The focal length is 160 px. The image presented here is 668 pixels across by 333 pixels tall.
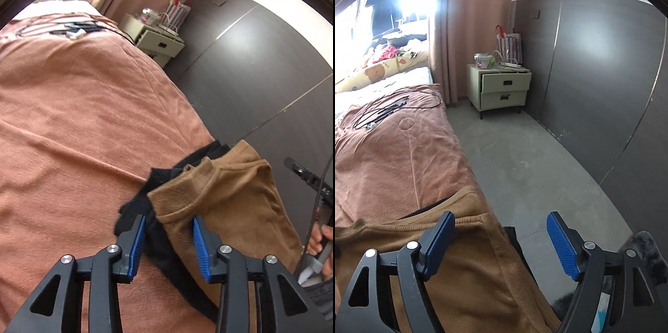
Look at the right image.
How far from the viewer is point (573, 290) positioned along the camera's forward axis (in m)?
0.538

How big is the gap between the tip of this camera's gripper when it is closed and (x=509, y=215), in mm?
741

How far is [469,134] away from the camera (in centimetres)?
133.8

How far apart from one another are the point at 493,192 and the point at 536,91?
1.114 metres

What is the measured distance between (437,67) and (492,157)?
3.355ft

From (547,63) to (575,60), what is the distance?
1.010ft

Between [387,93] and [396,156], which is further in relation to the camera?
[387,93]

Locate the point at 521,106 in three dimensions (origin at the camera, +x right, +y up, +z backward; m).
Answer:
(0.223, 0.667, -1.698)

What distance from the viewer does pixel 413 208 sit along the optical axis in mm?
291

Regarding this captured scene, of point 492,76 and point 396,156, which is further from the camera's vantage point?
point 492,76

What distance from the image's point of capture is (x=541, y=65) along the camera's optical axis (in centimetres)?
128.1

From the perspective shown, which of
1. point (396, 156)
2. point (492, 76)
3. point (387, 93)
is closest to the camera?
point (396, 156)

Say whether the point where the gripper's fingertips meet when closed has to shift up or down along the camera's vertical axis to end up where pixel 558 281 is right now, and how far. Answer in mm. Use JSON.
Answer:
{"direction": "down", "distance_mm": 494}

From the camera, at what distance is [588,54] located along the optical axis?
862 mm

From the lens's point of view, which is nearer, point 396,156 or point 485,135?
point 396,156

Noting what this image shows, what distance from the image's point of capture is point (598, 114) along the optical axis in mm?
1008

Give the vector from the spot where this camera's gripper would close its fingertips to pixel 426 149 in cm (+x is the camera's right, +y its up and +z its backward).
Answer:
(-20.9, 9.2, -28.9)

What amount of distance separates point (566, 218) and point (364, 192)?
943 mm

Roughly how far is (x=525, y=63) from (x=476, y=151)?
1073 mm

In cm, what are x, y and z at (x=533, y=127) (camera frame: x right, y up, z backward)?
(30.0, 37.2, -150.2)

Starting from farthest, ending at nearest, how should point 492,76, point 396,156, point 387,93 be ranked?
1. point 492,76
2. point 387,93
3. point 396,156

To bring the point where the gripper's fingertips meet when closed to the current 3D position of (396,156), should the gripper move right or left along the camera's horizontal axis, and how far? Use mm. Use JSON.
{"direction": "left", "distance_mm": 301}

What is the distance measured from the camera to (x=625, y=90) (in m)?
0.752

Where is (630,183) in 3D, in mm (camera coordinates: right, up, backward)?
(933, -108, -892)

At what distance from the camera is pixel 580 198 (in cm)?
95.3

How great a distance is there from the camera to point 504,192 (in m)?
0.940

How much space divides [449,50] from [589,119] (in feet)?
4.380
